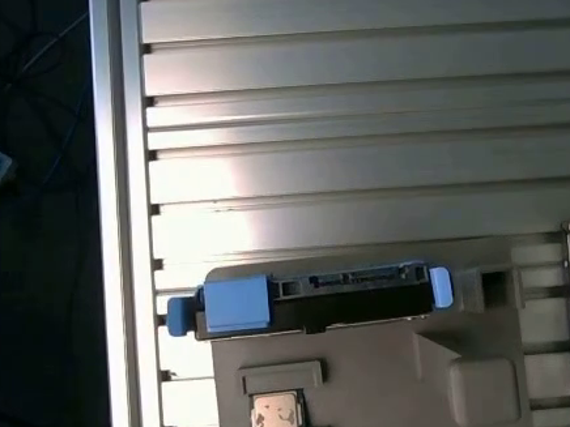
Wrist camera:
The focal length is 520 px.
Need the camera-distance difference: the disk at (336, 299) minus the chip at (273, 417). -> -13.0 cm.
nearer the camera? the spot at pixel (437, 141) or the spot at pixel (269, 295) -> The spot at pixel (269, 295).
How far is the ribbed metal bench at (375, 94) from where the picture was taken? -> 38.4 cm.
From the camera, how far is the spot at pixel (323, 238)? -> 37.3 cm.
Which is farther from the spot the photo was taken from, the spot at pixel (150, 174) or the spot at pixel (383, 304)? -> The spot at pixel (150, 174).
